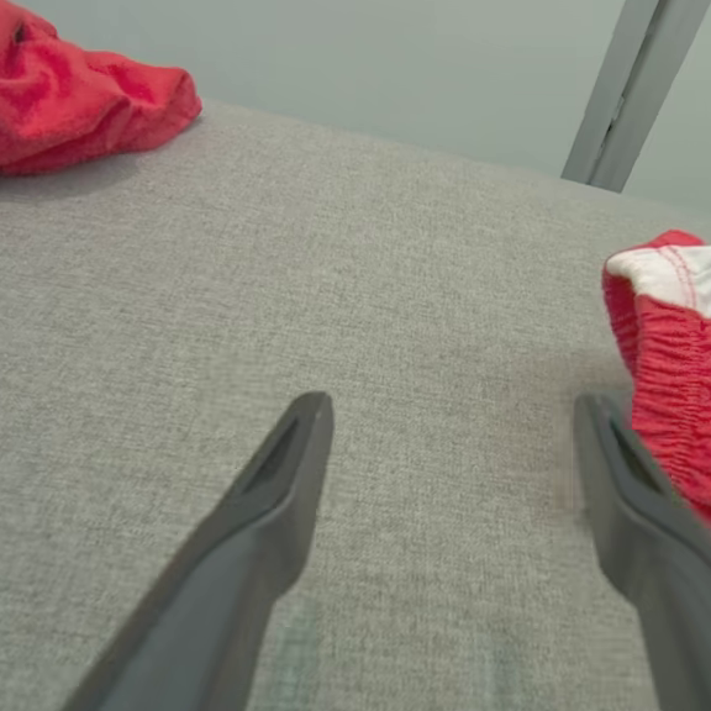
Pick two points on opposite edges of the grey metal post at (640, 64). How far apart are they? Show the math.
Real span ≈ 7.7 cm
Opposite edges: (607, 49), (674, 79)
Apparent span = √((674 − 607)² + (79 − 49)²) = 73 px
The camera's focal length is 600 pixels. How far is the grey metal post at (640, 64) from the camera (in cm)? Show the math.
Distance from the camera = focal length × real span / apparent span = 600 × 7.7 / 73 = 63.3 cm
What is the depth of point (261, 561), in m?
0.08
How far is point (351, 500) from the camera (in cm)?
16.1
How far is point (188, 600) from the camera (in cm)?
6.9
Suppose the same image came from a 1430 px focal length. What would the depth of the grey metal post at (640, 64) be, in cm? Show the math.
Distance from the camera = focal length × real span / apparent span = 1430 × 7.7 / 73 = 150.8 cm
